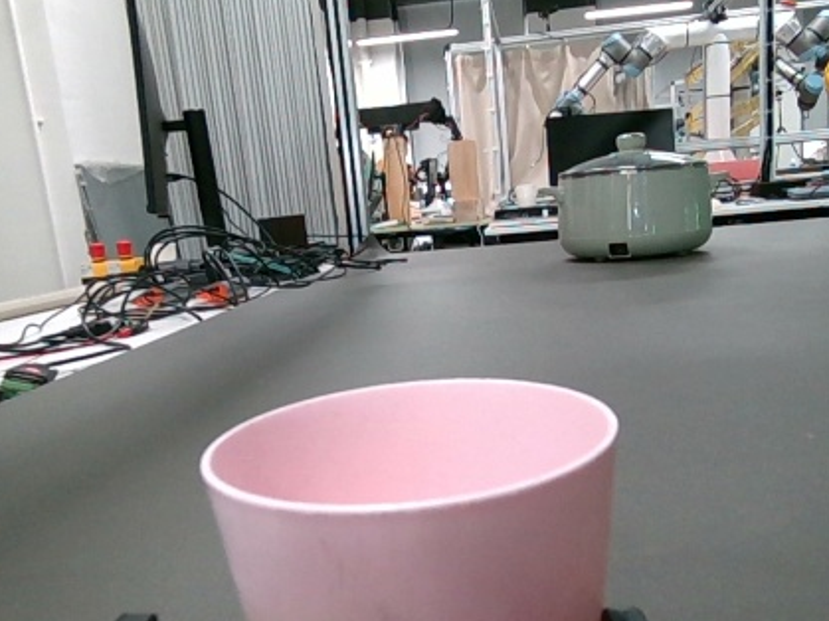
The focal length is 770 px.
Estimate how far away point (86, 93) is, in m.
2.60
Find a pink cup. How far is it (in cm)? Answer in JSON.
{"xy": [414, 527], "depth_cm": 10.9}
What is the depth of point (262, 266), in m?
1.44
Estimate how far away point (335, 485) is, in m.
0.16
